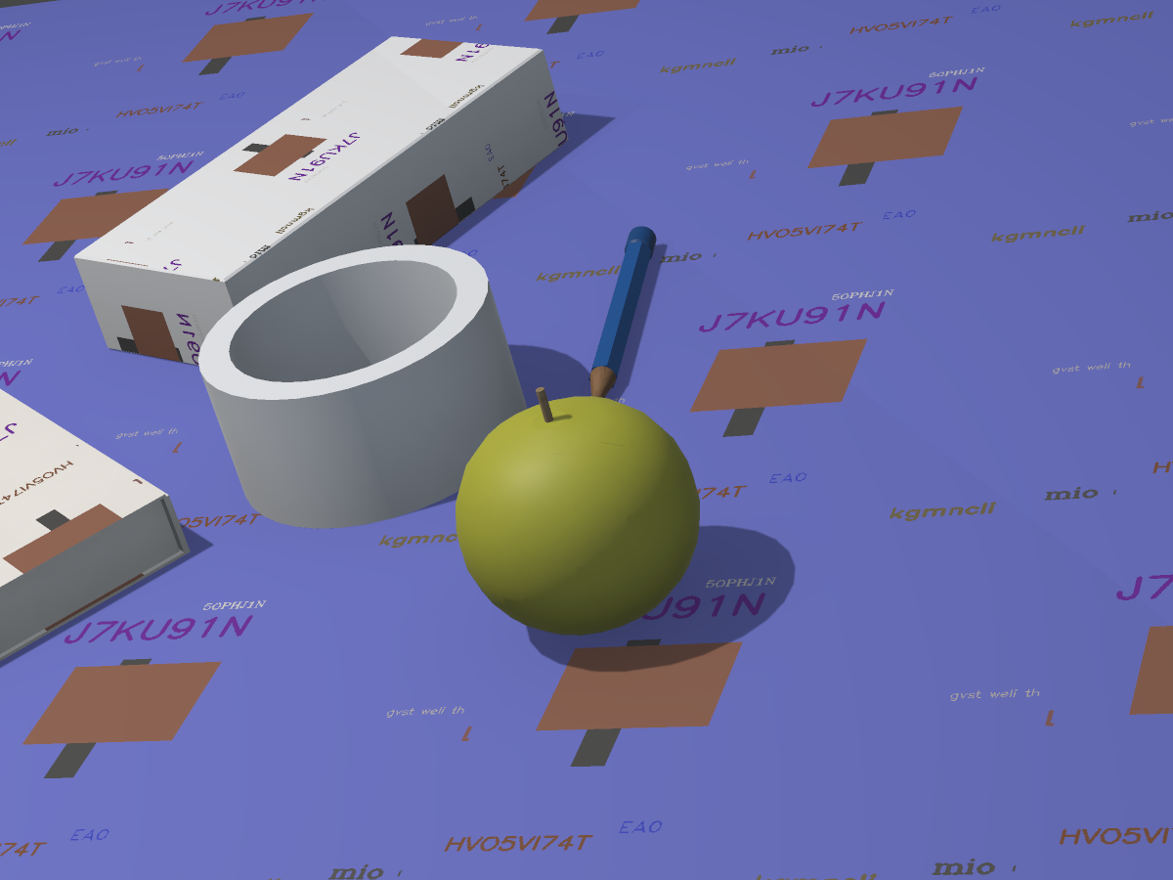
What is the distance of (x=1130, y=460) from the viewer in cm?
88.9

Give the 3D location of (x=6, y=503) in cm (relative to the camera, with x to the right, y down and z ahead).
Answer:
(-18.7, 2.0, 99.3)

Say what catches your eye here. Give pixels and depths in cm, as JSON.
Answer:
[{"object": "pencil", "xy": [622, 310], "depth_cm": 102.9}, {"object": "box", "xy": [325, 186], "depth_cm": 110.3}]

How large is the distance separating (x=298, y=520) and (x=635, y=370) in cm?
12.3

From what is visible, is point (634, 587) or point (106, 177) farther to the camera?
point (106, 177)

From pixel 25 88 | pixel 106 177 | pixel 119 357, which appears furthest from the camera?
pixel 25 88

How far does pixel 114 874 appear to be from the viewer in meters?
0.840

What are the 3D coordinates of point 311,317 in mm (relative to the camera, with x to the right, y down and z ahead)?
(-91, -41, 1025)

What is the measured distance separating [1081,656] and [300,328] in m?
0.323

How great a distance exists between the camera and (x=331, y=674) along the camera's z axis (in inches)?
35.39

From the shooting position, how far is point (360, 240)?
1104 millimetres

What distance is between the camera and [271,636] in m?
0.926

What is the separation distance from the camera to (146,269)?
1083 mm

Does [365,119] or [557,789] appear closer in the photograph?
[557,789]

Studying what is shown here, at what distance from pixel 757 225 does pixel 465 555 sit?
25.5cm

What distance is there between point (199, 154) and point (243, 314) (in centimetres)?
27.0

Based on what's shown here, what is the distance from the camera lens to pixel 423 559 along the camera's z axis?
0.942 meters

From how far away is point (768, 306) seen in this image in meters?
1.026
